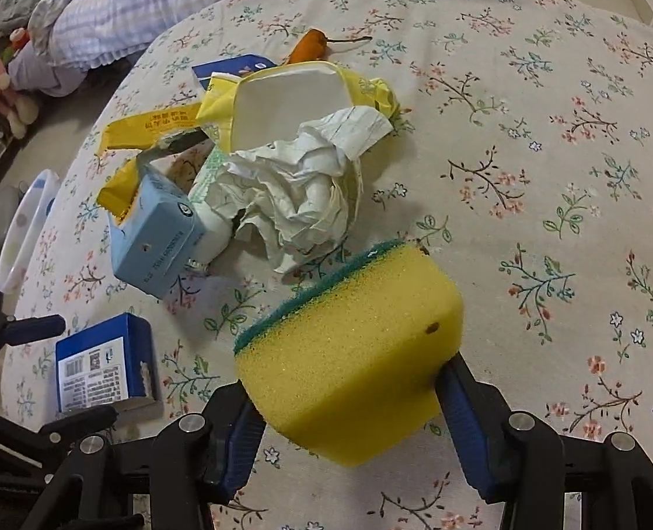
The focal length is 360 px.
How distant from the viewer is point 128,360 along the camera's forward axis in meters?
0.191

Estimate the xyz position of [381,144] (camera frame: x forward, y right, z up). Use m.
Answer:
(0.231, 0.036, 0.081)

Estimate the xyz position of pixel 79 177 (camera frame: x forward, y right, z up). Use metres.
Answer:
(0.339, -0.291, 0.100)

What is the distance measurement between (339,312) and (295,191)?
10.1 cm

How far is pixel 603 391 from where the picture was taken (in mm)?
140

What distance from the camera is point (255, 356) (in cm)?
9.2

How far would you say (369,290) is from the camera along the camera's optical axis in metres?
0.094

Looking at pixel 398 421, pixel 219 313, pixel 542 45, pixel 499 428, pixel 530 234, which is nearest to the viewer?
pixel 499 428

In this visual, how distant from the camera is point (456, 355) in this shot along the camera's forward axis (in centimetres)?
10.1

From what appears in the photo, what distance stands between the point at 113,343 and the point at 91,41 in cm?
89.9

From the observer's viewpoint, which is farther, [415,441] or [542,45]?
[542,45]

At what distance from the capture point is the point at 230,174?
0.201 m

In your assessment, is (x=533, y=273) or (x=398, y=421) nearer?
(x=398, y=421)

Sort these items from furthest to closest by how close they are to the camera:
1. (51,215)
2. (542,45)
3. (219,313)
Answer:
(51,215), (542,45), (219,313)

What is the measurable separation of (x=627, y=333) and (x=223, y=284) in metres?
0.246

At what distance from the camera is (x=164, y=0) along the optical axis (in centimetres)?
49.3

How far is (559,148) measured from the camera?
0.655 feet

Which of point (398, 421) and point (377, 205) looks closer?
point (398, 421)

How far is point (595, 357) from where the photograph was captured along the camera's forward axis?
14.9 cm

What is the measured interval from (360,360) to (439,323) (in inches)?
0.87

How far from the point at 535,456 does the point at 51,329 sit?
0.994ft

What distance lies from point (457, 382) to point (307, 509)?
0.408ft

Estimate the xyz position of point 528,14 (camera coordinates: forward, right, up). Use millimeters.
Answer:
(256, 198, 257)
